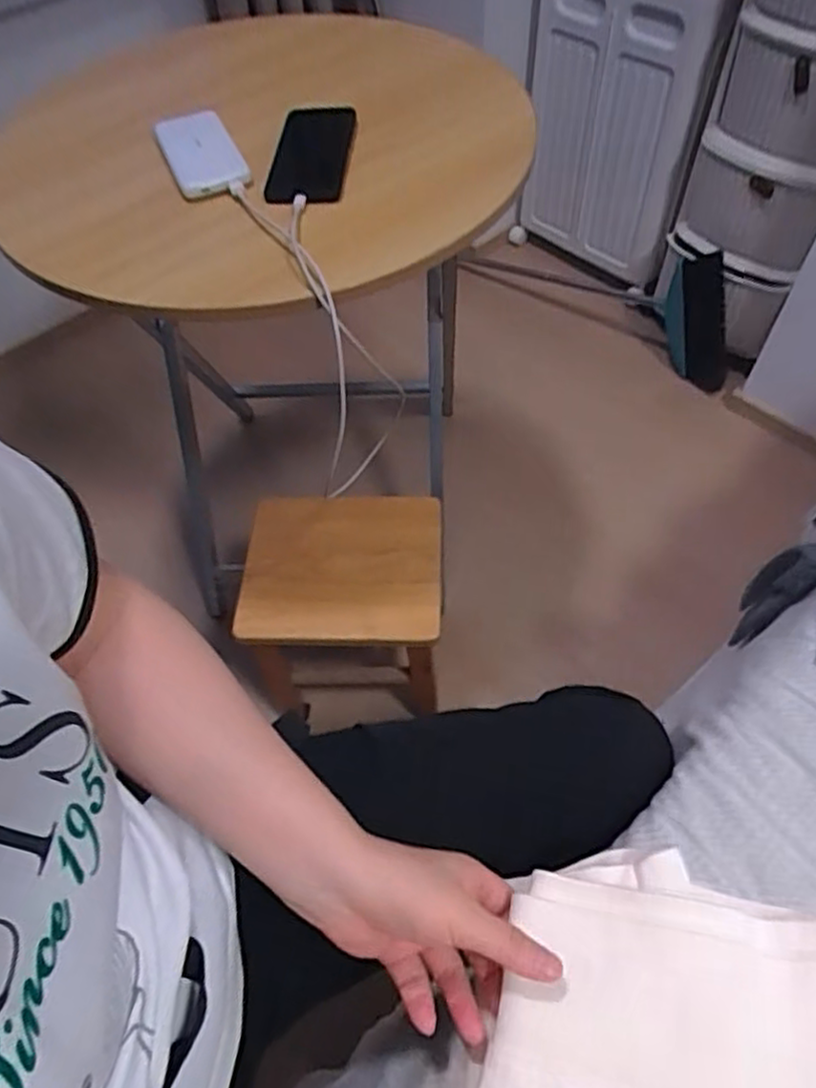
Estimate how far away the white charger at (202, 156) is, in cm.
72.8
